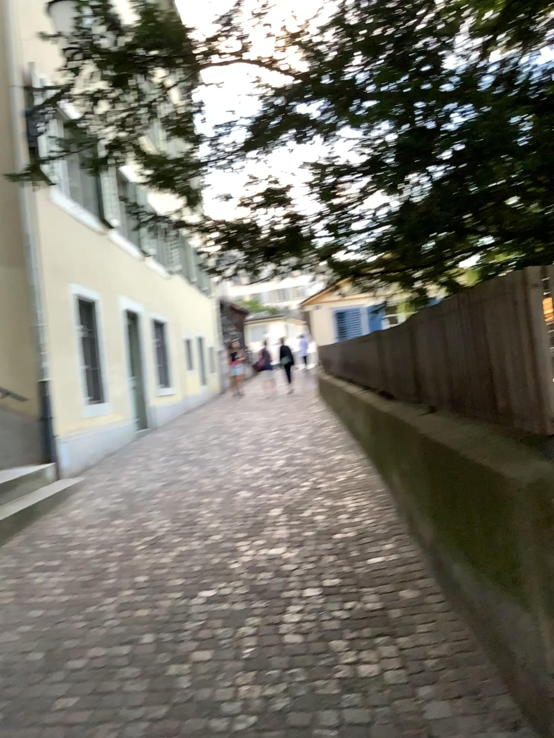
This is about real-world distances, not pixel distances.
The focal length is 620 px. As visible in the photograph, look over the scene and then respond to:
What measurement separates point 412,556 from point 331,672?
1.23 m

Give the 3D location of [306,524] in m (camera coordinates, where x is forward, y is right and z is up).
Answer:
(4.68, 0.23, -1.24)

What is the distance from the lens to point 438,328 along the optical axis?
10.1ft

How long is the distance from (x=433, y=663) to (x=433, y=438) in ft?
3.25

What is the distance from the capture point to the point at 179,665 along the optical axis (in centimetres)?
279

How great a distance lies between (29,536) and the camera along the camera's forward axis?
15.4ft

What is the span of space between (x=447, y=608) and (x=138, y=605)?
5.47 feet

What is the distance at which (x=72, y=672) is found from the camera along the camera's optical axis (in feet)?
9.12

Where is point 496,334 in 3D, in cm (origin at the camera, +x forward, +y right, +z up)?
(258, 92, 11)

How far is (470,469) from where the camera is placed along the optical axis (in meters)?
2.47

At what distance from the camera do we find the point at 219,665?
2.78m

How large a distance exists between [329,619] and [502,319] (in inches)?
67.7

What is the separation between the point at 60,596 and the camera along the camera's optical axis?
143 inches

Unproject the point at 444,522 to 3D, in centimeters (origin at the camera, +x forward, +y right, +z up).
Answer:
(290, 79, -76)

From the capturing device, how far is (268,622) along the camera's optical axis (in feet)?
10.3

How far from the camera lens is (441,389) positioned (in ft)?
10.6

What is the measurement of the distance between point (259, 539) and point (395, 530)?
37.8 inches
